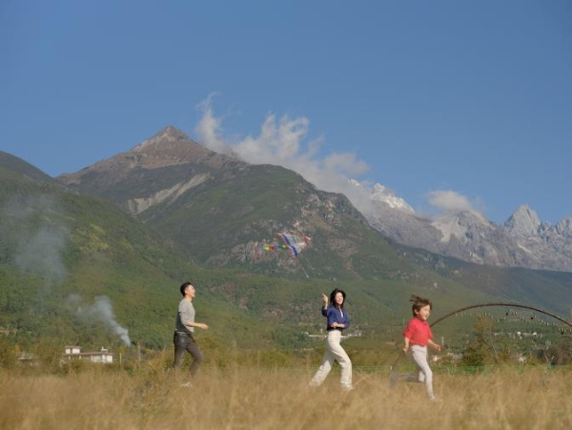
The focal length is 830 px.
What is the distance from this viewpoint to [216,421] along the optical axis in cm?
899

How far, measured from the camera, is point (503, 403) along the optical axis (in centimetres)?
991

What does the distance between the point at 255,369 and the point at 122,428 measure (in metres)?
4.37

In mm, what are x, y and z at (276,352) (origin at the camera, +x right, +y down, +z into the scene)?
(-570, 8636, 52375)

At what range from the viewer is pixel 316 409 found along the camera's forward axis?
953cm

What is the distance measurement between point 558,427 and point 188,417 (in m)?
3.87

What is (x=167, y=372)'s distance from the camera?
11773mm

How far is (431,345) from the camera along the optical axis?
13.1m

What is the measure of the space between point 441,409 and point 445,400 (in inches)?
33.7

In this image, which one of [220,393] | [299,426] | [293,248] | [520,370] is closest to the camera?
[299,426]

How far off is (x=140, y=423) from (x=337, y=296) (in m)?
5.83

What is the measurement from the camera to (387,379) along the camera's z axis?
12.6 metres

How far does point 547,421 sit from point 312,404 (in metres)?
2.59

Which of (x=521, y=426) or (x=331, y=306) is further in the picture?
(x=331, y=306)

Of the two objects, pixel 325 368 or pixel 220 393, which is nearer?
pixel 220 393

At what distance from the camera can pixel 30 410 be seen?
930cm

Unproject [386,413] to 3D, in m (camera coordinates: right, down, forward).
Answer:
(1.07, 2.10, 8.84)

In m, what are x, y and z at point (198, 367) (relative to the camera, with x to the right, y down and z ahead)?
(-1.46, 2.56, 13.95)

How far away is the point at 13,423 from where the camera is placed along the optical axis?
9.14m

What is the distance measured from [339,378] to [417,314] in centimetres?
231

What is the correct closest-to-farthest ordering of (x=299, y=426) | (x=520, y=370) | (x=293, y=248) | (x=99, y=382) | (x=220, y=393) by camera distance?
1. (x=299, y=426)
2. (x=220, y=393)
3. (x=99, y=382)
4. (x=520, y=370)
5. (x=293, y=248)

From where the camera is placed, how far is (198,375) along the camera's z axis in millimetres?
12461

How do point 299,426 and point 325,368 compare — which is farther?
point 325,368
